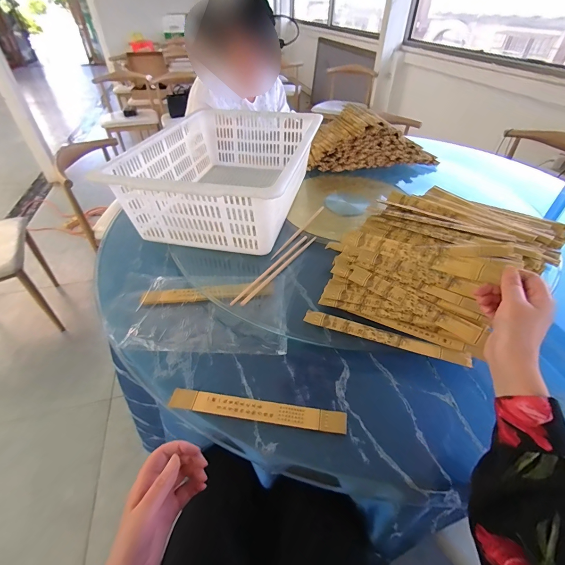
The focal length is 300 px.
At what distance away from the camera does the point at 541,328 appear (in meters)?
0.332

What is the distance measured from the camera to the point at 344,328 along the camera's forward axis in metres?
0.500

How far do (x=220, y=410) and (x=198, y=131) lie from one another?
2.490 ft

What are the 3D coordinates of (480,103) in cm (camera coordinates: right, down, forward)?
(102.9, -93.2, 158.2)

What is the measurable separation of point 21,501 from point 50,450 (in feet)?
0.492

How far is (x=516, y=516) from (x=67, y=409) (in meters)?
1.417

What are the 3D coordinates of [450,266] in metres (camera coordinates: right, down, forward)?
(0.230, -0.022, 0.419)

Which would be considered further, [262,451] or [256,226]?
[256,226]

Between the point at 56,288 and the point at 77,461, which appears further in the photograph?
the point at 56,288

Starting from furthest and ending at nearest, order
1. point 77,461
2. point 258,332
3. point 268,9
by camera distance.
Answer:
point 77,461 > point 268,9 > point 258,332

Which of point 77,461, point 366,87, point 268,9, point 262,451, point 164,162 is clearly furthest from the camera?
point 366,87

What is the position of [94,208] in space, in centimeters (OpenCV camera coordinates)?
(-132.3, -51.8, 214.0)

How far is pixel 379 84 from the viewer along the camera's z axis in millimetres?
2067

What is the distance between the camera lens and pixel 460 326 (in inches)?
17.83

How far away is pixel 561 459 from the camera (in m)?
0.278

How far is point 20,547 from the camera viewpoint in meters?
0.878

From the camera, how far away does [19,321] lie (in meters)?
1.409

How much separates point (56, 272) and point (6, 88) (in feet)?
3.045

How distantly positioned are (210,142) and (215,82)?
313 mm

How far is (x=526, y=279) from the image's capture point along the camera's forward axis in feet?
1.205

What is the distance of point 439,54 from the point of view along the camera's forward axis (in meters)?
1.709

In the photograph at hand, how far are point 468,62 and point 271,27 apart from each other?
1.203m

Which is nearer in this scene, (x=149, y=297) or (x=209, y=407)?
(x=209, y=407)
